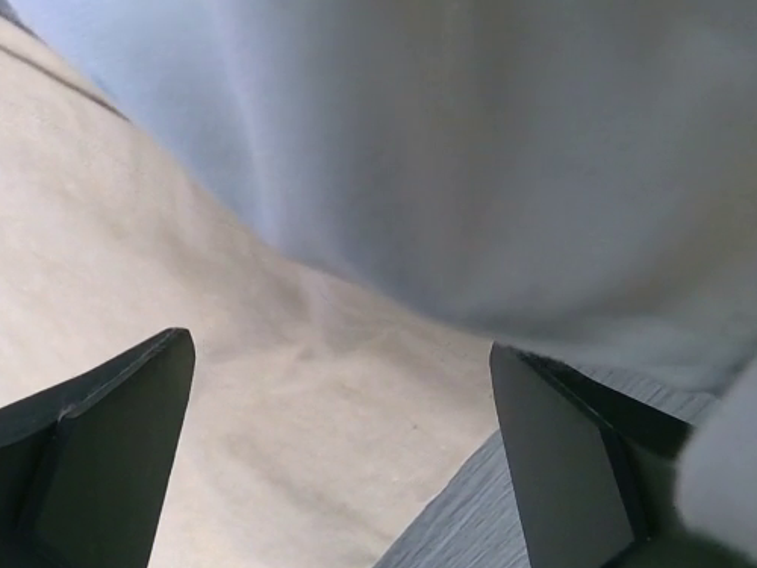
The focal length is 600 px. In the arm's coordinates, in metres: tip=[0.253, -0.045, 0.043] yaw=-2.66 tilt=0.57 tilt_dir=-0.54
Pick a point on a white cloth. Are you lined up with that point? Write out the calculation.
White cloth: pixel (641, 85)
Going straight down, the gripper lands at: (373, 296)
Error right in the image ≈ 0.062 m
Error up in the image ≈ 0.062 m
Image right, in the arm's axes = (cos(yaw), sin(yaw)) = (cos(-2.66), sin(-2.66)) = (-0.886, -0.463)
Image up, in the arm's axes = (-sin(yaw), cos(yaw)) = (0.463, -0.886)
Move = error right × image right + error up × image up = 0.062 × (-0.886, -0.463) + 0.062 × (0.463, -0.886) = (-0.026, -0.084) m
New position = tip + move = (0.253, -0.045) + (-0.026, -0.084) = (0.227, -0.129) m
Distance to move = √((-0.026)² + (-0.084)²) = 0.088 m
Lined up (within 0.02 m)? 0.088 ≥ 0.02, so no
